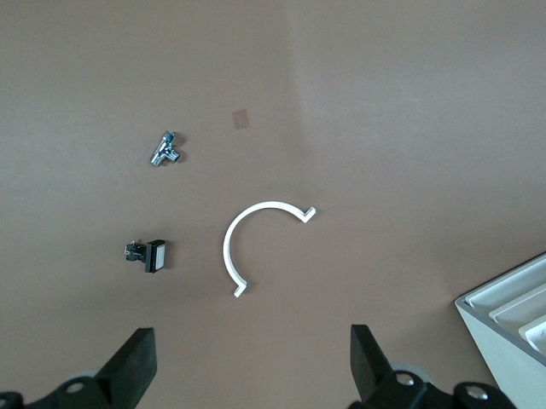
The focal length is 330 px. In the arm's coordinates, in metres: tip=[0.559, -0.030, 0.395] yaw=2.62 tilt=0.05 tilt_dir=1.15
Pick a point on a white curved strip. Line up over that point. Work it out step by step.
White curved strip: pixel (266, 204)
Going straight down, the gripper lands at: (268, 213)
Offset right in the picture: about -0.003 m
Offset up in the picture: about 0.015 m
Picture right, in the arm's axes = (cos(yaw), sin(yaw)) = (cos(2.62), sin(2.62)) = (-0.867, 0.498)
Picture up, in the arm's axes = (-sin(yaw), cos(yaw)) = (-0.498, -0.867)
Move = offset right * picture right + offset up * picture up = -0.003 * (-0.867, 0.498) + 0.015 * (-0.498, -0.867) = (-0.005, -0.014) m
Target = tip + move = (0.559, -0.030) + (-0.005, -0.014) = (0.554, -0.044) m
Distance to move = sqrt((-0.005)^2 + (-0.014)^2) = 0.015 m
Lined up already (within 0.02 m)? 0.015 < 0.02, so yes
